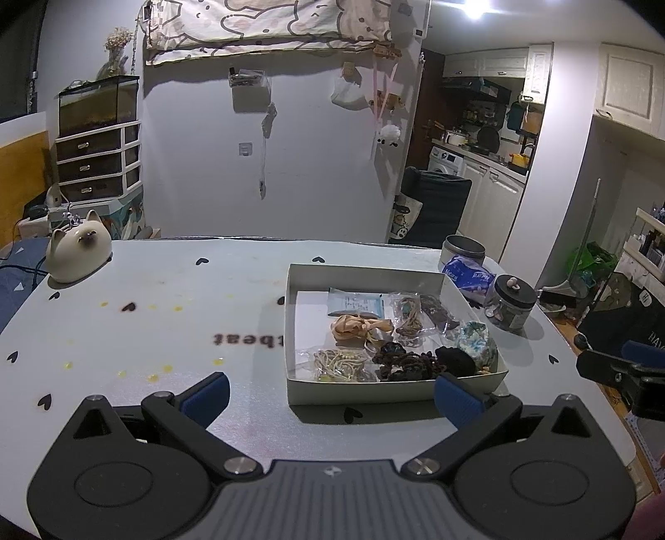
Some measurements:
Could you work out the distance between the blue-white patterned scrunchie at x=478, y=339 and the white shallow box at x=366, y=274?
24.4 centimetres
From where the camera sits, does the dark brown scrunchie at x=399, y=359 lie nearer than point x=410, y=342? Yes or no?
yes
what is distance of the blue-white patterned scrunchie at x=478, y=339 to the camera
43.4 centimetres
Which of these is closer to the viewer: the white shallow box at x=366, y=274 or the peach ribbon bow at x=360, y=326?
the peach ribbon bow
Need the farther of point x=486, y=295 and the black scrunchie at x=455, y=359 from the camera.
point x=486, y=295
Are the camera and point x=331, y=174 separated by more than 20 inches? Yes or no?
yes
